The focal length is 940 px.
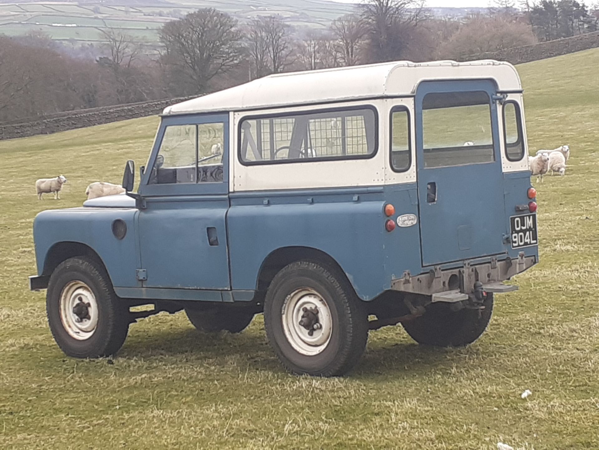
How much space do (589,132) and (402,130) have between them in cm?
2681

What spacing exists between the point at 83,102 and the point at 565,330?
67.0 m

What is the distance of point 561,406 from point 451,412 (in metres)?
0.73

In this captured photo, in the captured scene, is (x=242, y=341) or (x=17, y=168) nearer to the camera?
(x=242, y=341)

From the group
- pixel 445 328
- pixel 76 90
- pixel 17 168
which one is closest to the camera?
pixel 445 328

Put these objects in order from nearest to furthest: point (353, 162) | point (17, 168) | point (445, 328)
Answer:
point (353, 162) < point (445, 328) < point (17, 168)

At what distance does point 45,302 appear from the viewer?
11531mm

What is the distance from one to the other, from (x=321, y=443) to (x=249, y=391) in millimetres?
1402

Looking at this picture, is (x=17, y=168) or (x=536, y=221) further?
(x=17, y=168)

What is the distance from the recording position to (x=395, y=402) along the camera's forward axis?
6.43 meters

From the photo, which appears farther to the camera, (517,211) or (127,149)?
(127,149)

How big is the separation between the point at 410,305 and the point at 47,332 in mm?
4376

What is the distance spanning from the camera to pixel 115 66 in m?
76.5

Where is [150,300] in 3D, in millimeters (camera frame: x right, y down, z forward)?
(-1339, 678, 8469)

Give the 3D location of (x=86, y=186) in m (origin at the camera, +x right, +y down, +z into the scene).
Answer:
(-7.00, -1.28, 31.03)

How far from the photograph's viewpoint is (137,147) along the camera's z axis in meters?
43.4

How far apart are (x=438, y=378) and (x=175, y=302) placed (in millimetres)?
2606

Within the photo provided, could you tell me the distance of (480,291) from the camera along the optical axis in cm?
735

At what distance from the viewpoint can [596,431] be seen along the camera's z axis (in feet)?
18.8

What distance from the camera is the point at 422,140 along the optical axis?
7.08 m

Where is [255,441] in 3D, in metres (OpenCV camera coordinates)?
(-0.27, 1.33, 5.83)

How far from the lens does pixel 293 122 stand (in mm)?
7383

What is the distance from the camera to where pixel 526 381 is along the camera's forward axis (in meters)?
6.91
